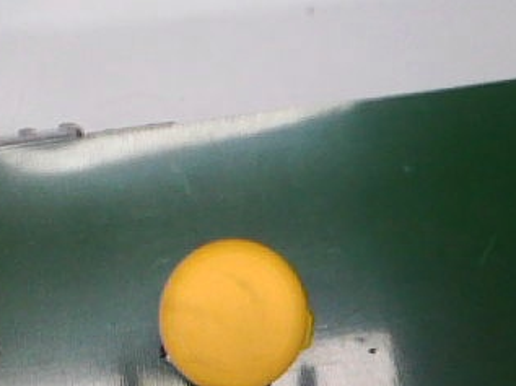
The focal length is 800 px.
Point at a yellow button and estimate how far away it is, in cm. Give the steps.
Location: (235, 303)
Endpoints: (179, 370), (288, 262)
Size in pixels = sqrt((288 - 179)**2 + (370 - 262)**2) = 153 px
True size ~ 3.7 cm
Depth = focal length * true size / size in pixels = 800 * 3.7 / 153 = 19.3 cm
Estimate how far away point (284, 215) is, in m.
0.283
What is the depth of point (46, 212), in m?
0.278
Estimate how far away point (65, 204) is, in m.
0.279
